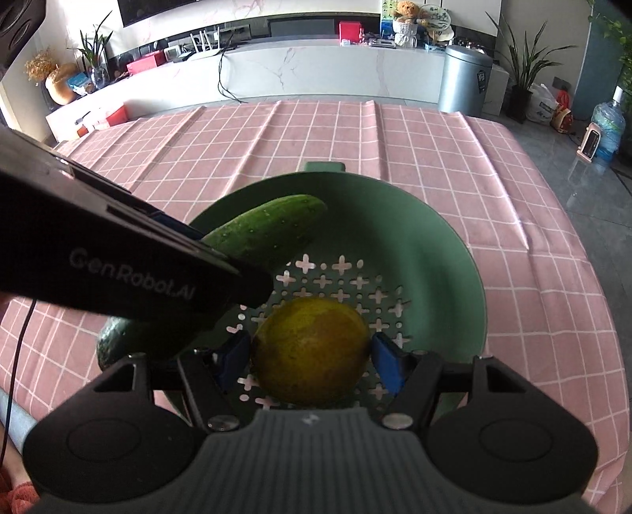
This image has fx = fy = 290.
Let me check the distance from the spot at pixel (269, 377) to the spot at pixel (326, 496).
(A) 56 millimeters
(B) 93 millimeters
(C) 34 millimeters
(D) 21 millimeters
B
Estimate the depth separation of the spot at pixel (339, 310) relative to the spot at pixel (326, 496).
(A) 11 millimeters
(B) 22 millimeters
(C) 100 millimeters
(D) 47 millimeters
C
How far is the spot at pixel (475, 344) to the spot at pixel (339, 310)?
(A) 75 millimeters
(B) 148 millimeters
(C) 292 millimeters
A
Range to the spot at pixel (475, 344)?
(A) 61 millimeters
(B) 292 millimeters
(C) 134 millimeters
C
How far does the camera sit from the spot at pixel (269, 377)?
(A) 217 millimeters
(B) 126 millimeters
B
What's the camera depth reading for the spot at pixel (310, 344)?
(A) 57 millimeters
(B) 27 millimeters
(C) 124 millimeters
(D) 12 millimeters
C
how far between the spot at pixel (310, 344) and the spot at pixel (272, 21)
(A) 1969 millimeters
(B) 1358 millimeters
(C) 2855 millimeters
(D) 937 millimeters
A
